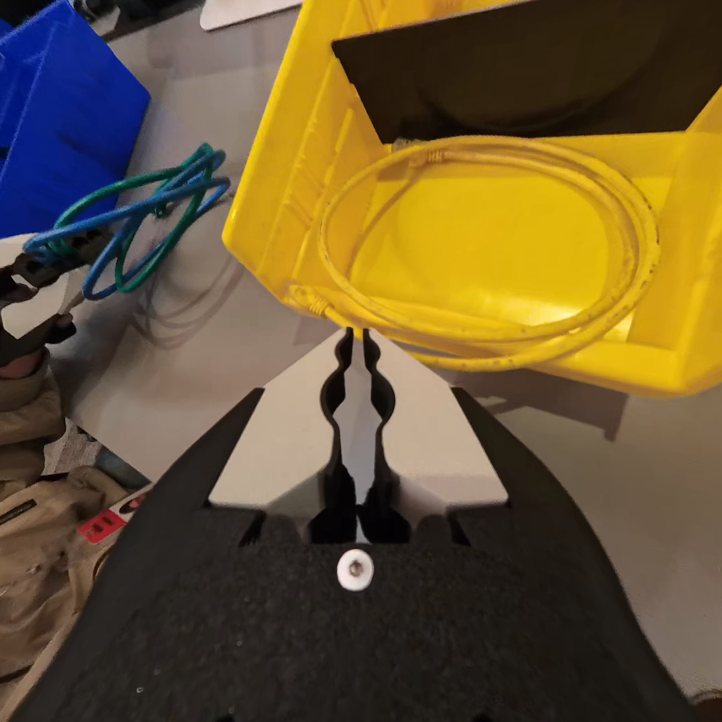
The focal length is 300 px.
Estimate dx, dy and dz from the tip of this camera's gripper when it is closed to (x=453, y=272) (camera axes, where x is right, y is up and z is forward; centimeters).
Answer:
(6.4, 4.6, 5.5)

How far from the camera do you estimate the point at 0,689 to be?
0.839 feet

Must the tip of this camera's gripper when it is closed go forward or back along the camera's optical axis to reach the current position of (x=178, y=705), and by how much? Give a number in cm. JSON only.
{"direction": "back", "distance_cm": 11.5}

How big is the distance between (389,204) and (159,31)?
54.3 centimetres

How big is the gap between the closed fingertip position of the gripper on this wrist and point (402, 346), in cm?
5.9

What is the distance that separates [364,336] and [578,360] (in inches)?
3.65

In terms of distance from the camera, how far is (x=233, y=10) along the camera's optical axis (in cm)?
37.4

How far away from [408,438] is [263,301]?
0.772 feet

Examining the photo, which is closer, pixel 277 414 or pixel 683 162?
pixel 277 414

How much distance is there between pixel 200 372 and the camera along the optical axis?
29.4cm

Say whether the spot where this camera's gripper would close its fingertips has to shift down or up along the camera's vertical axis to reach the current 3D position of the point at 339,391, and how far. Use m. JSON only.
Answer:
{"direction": "down", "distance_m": 0.026}

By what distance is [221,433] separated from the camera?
0.262ft

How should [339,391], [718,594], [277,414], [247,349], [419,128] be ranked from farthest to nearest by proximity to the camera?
[247,349] > [419,128] > [718,594] > [339,391] > [277,414]

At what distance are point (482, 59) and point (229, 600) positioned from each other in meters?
0.243

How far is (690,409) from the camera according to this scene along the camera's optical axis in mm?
149

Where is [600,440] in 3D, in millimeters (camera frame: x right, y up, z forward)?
(127, -43, 161)

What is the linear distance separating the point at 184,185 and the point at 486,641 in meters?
0.278

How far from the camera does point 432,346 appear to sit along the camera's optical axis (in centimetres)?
16.3

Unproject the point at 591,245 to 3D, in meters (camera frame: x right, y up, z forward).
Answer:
(0.135, 0.068, 0.177)

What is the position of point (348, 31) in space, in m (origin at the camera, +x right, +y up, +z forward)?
(-0.007, 0.201, 0.185)

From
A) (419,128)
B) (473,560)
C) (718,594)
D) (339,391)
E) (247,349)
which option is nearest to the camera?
(473,560)

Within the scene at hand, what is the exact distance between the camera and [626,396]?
16.0 centimetres

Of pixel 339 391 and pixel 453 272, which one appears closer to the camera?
pixel 339 391

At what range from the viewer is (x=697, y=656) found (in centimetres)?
13.4

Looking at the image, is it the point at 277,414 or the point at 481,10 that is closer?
the point at 277,414

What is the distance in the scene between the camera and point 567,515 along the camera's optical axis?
0.200 feet

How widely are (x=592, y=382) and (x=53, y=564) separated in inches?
19.91
